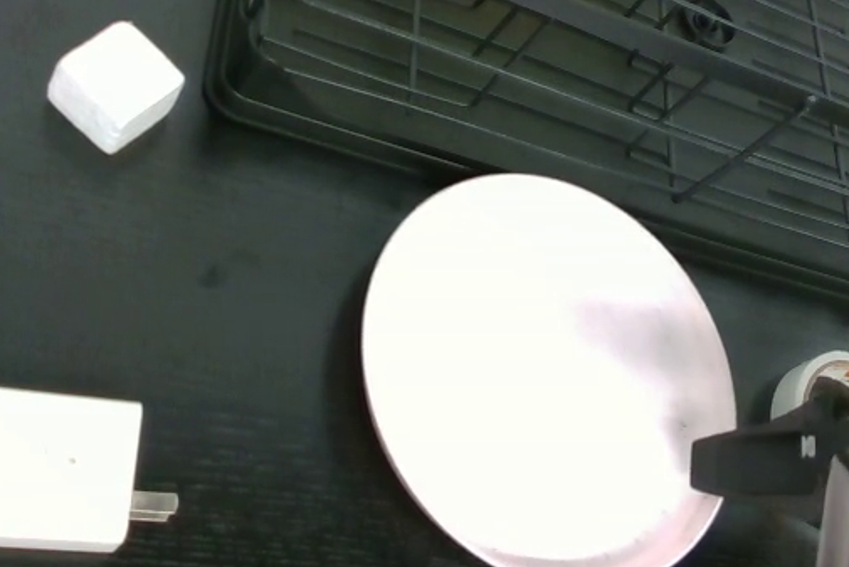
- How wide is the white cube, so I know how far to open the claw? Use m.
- 0.05 m
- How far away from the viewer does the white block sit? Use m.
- 0.34 m
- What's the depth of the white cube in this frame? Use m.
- 0.41 m
